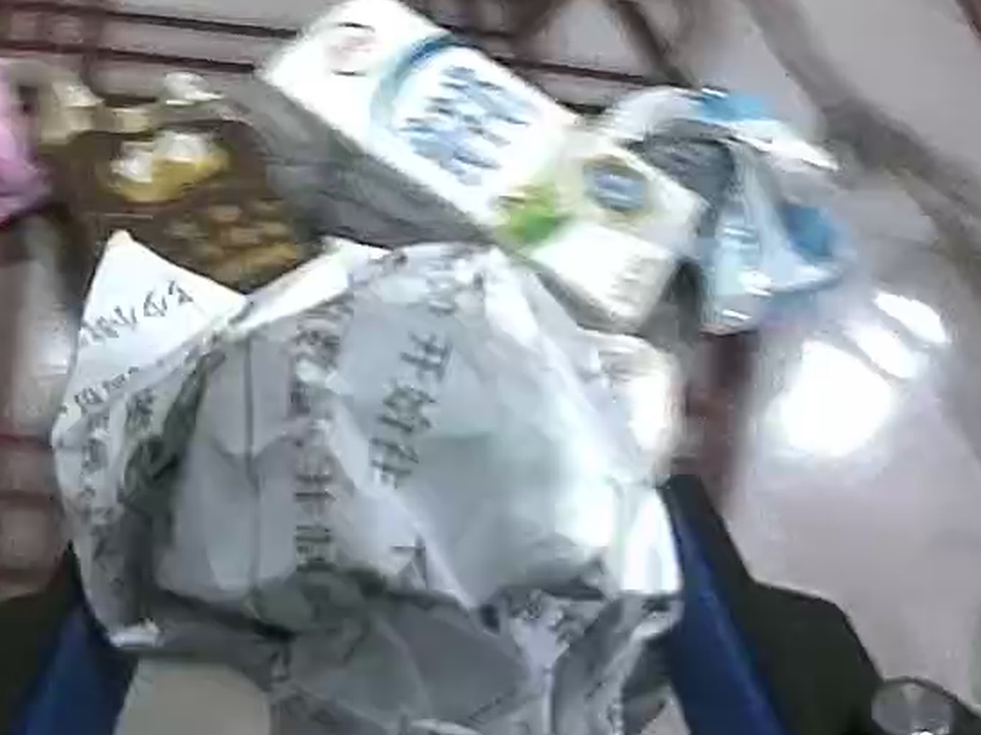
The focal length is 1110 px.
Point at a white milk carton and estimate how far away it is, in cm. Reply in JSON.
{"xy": [426, 137], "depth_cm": 27.4}
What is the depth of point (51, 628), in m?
0.088
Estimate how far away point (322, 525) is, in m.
0.085
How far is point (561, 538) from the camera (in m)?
0.087
